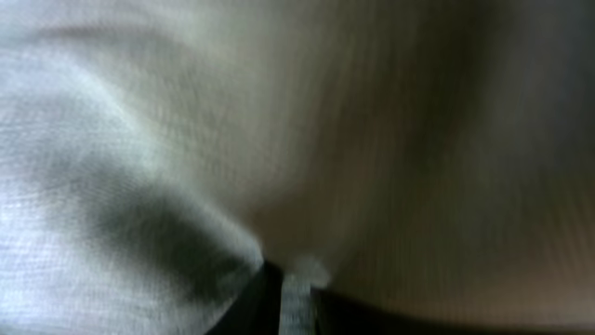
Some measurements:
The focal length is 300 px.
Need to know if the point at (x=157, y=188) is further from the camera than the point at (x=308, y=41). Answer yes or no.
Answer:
Yes
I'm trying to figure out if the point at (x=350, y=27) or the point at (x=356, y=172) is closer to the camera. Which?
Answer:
The nearer to the camera, of the point at (x=350, y=27) and the point at (x=356, y=172), is the point at (x=350, y=27).
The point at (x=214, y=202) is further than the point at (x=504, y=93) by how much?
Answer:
From the viewpoint, the point at (x=214, y=202) is farther than the point at (x=504, y=93) by approximately 0.9 in.
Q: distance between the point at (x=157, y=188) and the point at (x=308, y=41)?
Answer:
The 3D distance between the point at (x=157, y=188) and the point at (x=308, y=41) comes to 2.9 in.
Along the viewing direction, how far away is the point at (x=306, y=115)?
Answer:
In this image, the depth of the point at (x=306, y=115) is roughly 3.8 in.
